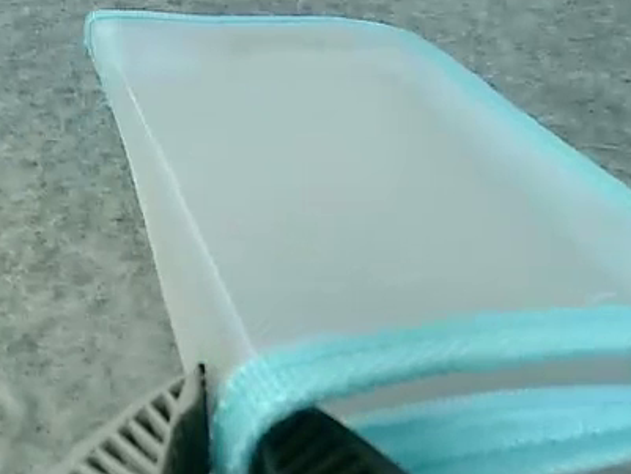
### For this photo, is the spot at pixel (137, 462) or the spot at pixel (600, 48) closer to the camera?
The spot at pixel (137, 462) sits closer.

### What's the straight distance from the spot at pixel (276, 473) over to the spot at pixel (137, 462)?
The distance is about 0.020 m.

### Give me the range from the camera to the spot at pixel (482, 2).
Roughly 0.376 m from the viewpoint.

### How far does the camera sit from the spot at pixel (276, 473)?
It's roughly 0.100 m from the lens.

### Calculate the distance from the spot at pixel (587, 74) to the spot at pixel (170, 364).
Approximately 0.241 m.

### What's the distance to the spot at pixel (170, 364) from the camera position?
Somewhere near 0.212 m.

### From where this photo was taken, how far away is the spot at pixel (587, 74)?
Estimated at 0.340 m.

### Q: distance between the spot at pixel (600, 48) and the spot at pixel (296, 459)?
Roughly 0.315 m.

